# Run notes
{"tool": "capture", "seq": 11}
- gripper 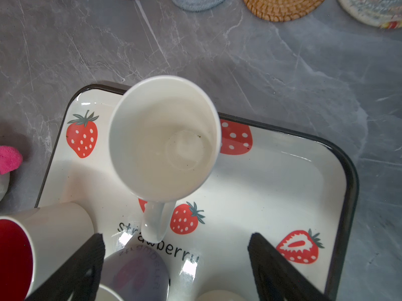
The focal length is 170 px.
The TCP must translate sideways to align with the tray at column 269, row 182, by 10.4 cm right.
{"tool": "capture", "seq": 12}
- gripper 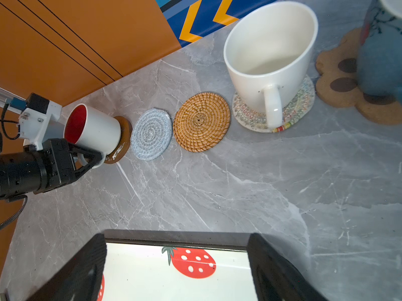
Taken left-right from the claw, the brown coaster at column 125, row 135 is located 11.4 cm left.
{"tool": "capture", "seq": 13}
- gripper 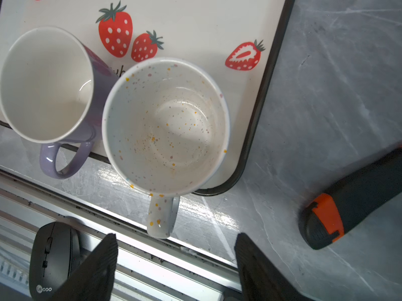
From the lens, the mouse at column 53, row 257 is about 20.9 cm away.
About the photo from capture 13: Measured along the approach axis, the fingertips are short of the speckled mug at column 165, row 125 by 13.2 cm.
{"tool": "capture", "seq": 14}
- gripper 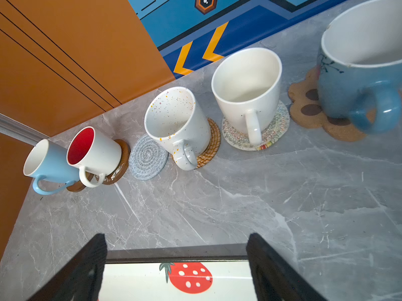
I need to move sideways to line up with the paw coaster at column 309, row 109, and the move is 20.0 cm right.
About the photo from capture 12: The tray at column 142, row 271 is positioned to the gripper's left.
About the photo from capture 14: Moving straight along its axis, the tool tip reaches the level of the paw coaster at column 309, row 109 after 18.7 cm.
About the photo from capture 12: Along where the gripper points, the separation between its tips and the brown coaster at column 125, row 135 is 28.3 cm.
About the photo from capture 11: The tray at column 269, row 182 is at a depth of 18.9 cm.
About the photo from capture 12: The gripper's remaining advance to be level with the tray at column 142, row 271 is 9.4 cm.
